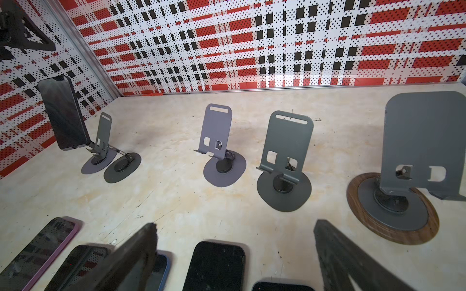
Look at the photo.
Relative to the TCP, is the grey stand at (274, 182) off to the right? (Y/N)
Y.
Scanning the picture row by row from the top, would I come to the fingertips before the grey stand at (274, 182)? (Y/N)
N.
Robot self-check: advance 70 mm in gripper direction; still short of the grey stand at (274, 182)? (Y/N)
Y.
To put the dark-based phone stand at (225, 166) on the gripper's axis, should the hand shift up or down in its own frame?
Move the gripper down.
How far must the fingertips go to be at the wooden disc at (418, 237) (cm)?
Around 23.6 cm, I'd say.
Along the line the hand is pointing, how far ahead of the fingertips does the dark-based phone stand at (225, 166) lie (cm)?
The dark-based phone stand at (225, 166): 20.6 cm.
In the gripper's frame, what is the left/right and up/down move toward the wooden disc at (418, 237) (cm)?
It's 21.1 cm to the right and 8.9 cm down in the gripper's frame.
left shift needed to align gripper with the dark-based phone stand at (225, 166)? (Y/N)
Y.
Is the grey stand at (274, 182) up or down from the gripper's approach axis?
For pointing at the grey stand at (274, 182), the required vertical shift in the tool frame is down.
